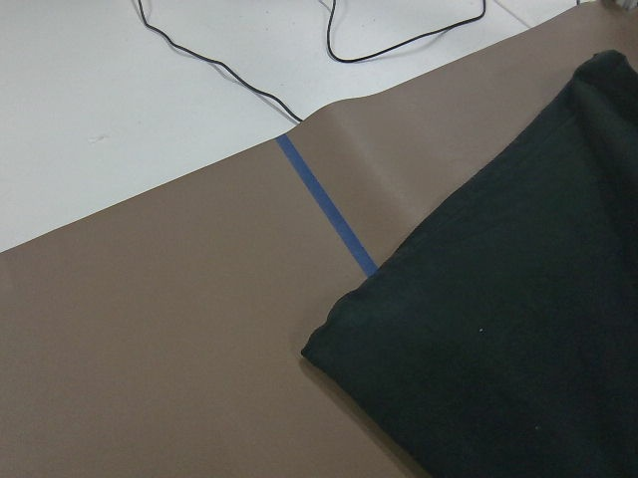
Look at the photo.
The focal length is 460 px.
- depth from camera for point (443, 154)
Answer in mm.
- 379 millimetres
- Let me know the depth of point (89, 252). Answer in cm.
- 34.5 centimetres
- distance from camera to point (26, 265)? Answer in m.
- 0.341 metres
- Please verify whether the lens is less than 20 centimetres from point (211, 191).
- no
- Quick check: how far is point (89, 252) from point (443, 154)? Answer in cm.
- 28.5 centimetres
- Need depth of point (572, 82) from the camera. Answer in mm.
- 411 millimetres
